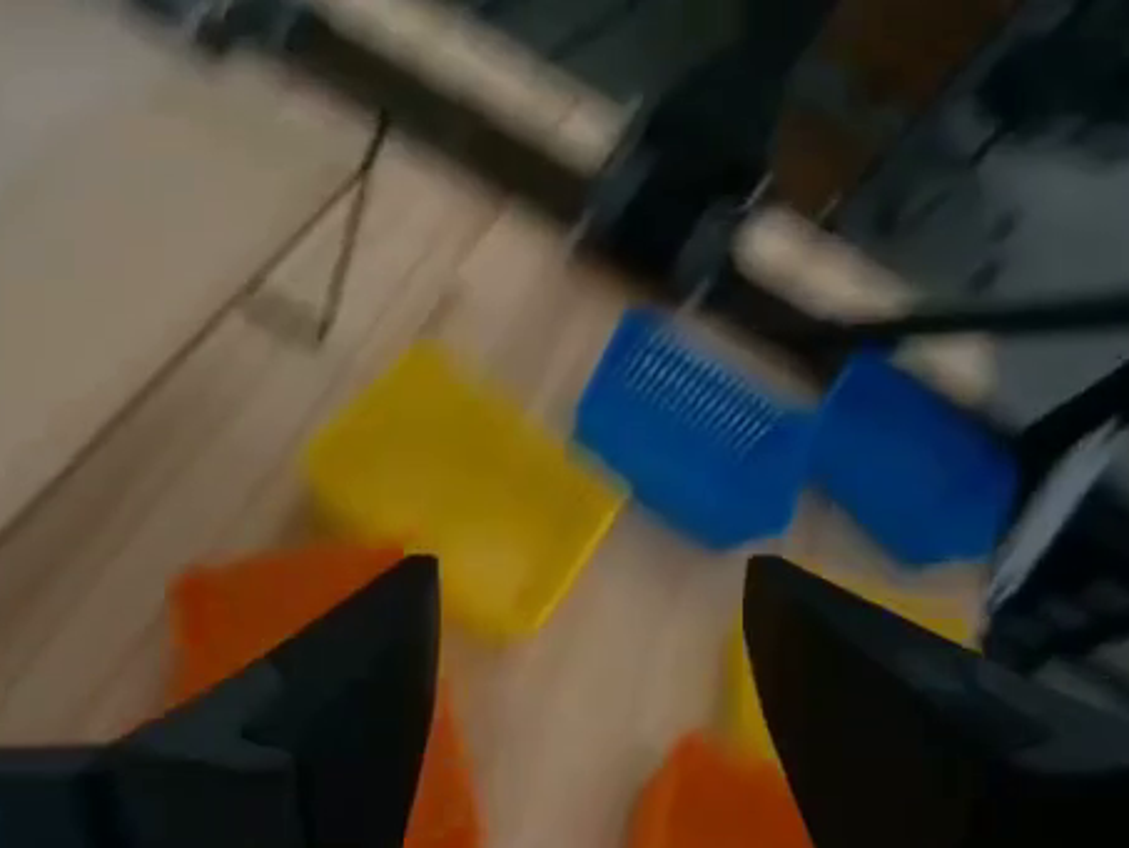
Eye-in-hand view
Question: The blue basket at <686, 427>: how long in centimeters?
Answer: 16.3

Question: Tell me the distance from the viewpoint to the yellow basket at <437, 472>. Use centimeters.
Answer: 50.2

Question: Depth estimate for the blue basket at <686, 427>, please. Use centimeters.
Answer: 59.1

